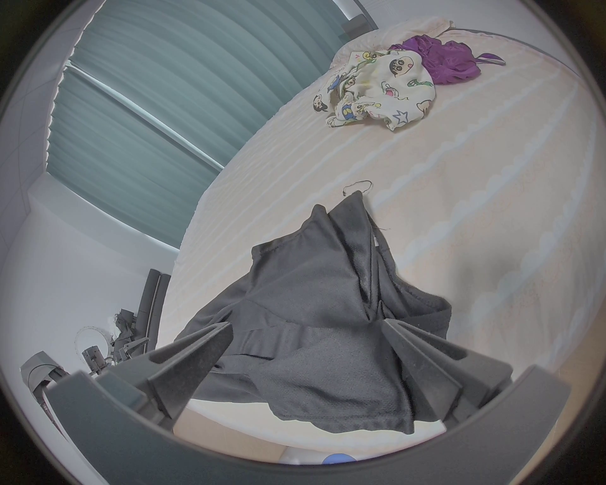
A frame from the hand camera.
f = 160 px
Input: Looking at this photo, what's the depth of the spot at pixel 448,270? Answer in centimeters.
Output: 10.8 centimeters.
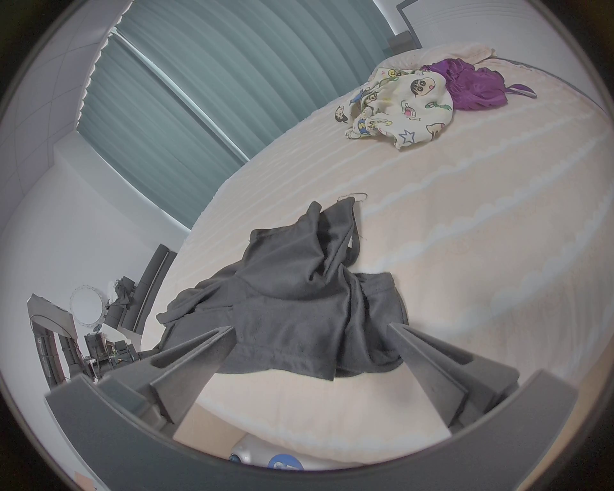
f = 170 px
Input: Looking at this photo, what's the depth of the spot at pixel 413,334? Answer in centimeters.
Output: 6.9 centimeters.
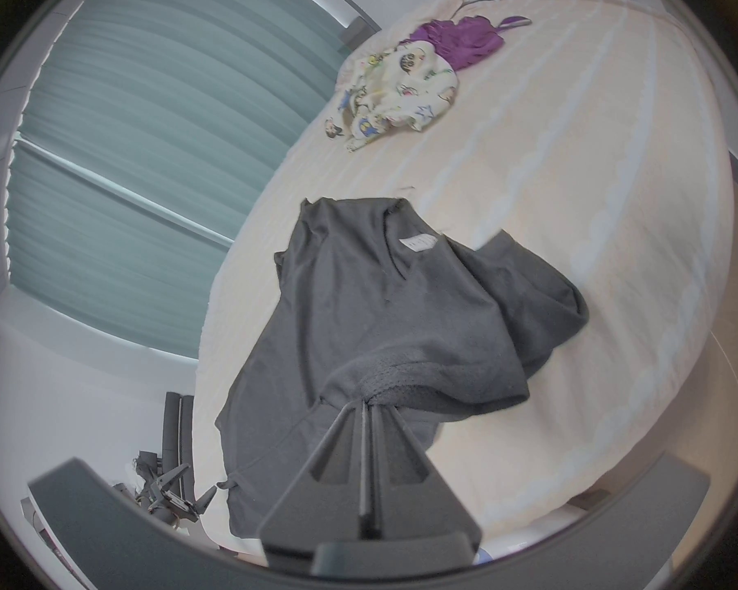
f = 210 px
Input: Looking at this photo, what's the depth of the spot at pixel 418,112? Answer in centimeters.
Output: 21.2 centimeters.
